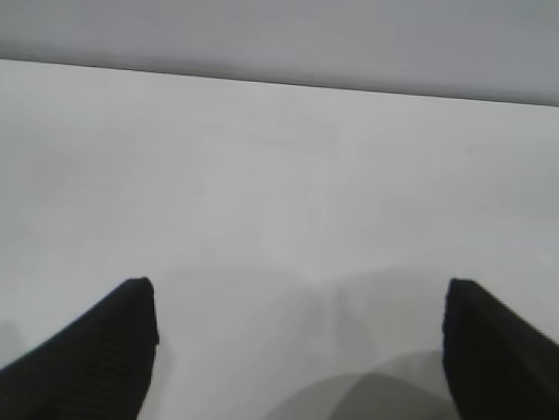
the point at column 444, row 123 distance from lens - 449 mm
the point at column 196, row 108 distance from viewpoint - 341 mm
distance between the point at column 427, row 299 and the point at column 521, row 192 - 134 mm
